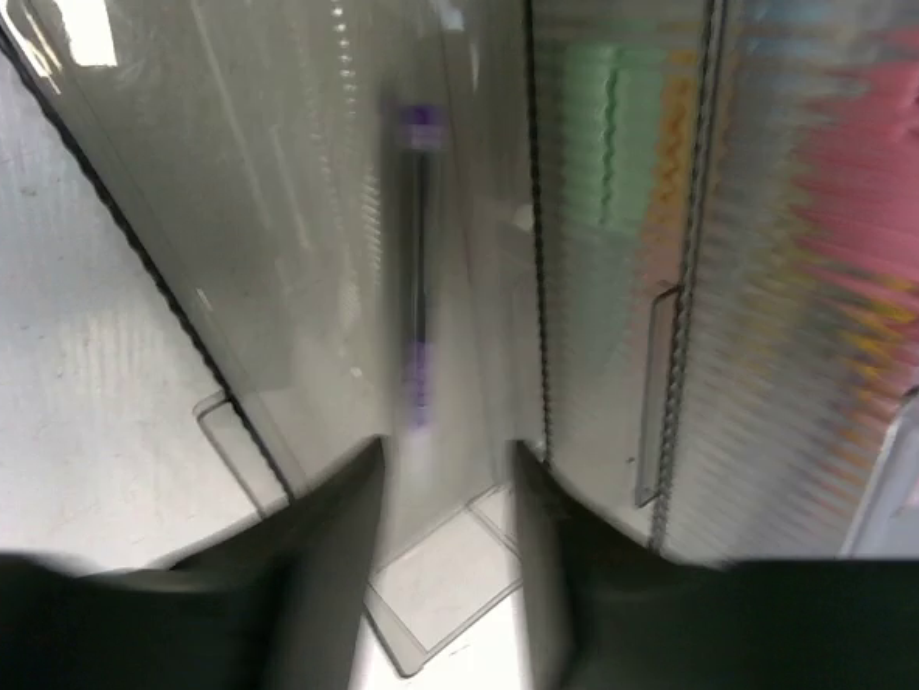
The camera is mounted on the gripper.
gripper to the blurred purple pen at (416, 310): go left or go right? Left.
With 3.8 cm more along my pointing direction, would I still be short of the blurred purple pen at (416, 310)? Yep.
